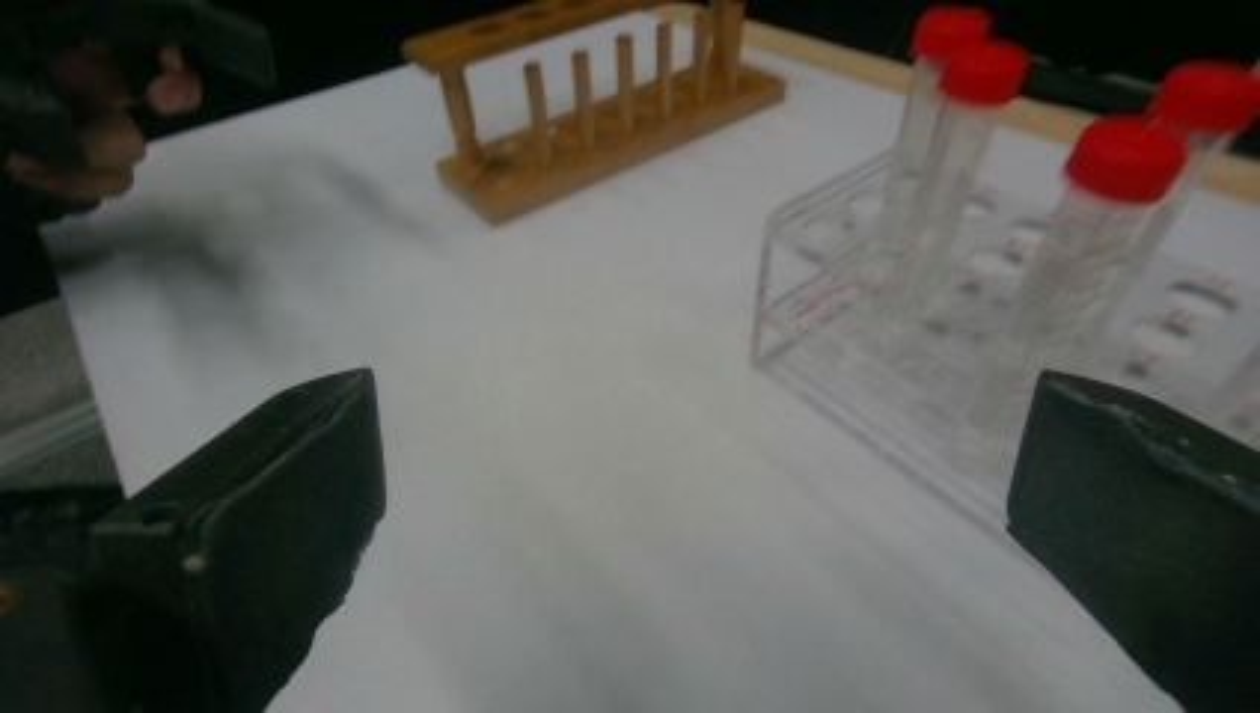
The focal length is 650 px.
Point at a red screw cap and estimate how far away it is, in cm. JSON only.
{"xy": [1127, 158], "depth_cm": 13.7}
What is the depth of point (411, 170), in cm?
41.5
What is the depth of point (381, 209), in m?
0.383
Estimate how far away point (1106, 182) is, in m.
0.140
